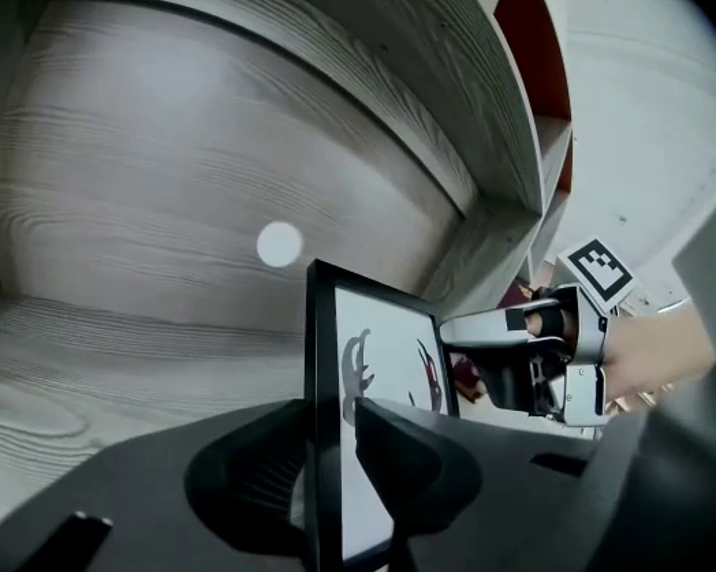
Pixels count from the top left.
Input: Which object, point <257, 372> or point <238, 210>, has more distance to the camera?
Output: point <257, 372>
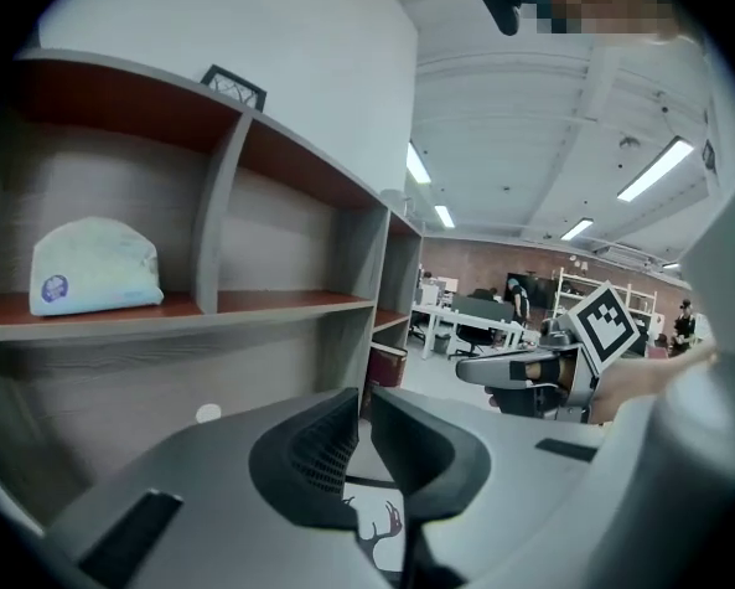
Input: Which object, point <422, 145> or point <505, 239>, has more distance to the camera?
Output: point <505, 239>
